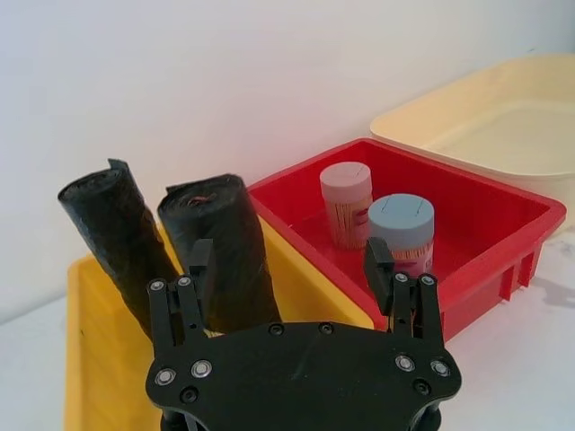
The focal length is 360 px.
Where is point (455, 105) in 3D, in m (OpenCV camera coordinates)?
(0.267, -0.169, 0.567)

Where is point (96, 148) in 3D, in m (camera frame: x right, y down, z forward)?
(-0.200, -0.064, 0.365)

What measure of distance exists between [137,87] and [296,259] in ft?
0.809

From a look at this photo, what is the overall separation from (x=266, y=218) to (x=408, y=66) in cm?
36.5

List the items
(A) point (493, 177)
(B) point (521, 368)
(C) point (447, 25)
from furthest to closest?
(C) point (447, 25)
(A) point (493, 177)
(B) point (521, 368)

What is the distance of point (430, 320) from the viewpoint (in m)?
0.140

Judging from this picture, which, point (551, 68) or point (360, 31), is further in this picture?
point (551, 68)

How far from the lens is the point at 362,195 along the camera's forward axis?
1.077 ft

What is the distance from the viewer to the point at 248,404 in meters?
0.097

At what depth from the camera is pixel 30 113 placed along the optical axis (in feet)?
1.069

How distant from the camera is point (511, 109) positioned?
60.1 centimetres

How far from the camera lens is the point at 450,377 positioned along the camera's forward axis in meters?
0.107

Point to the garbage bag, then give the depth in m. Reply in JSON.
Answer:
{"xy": [229, 261], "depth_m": 0.196}

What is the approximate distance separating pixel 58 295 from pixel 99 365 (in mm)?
175

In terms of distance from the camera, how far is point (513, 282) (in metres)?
0.283

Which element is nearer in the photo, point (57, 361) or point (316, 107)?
point (57, 361)

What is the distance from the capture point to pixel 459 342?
0.879 ft

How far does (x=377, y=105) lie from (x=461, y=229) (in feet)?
0.850
